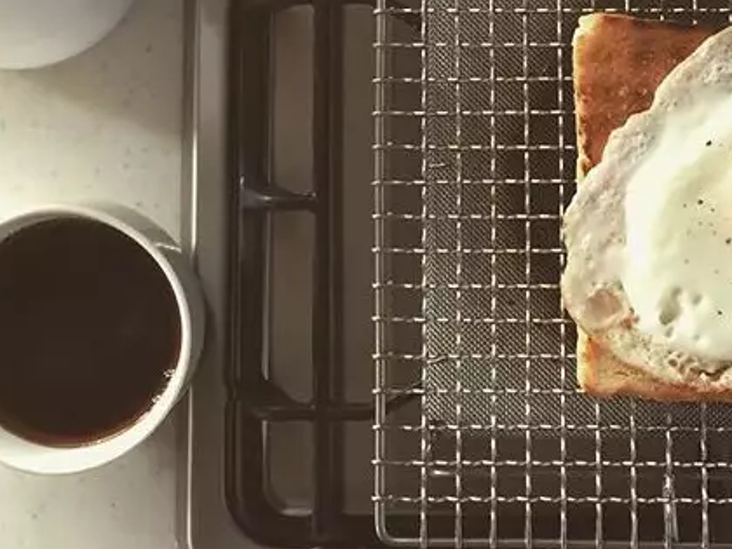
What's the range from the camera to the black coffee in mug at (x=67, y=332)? I'd say 0.793 metres.
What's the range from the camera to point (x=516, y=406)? I'd say 0.776 metres.
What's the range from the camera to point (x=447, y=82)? I'd say 0.786 metres.
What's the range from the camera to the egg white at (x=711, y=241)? I'd say 0.748 metres.
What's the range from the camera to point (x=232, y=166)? I'd say 0.823 metres.
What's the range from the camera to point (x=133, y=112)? I'd say 0.841 metres.
